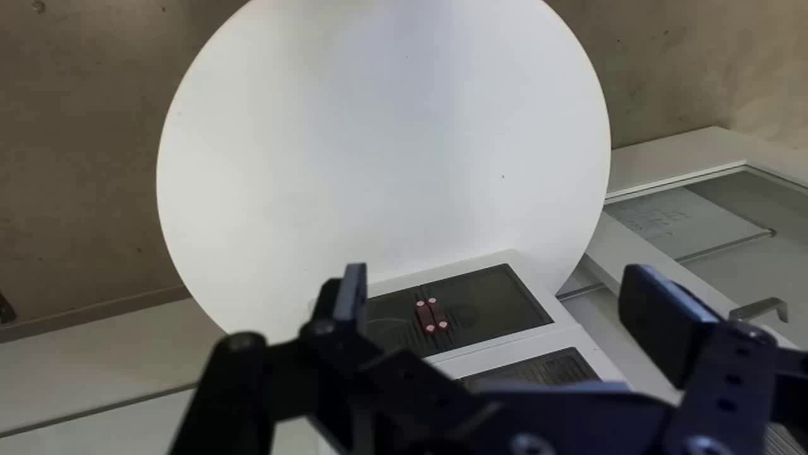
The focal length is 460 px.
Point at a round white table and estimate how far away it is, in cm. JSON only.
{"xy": [379, 138], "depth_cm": 87.6}
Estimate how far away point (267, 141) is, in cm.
84.0
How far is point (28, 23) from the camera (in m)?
1.303
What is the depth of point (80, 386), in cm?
141.6
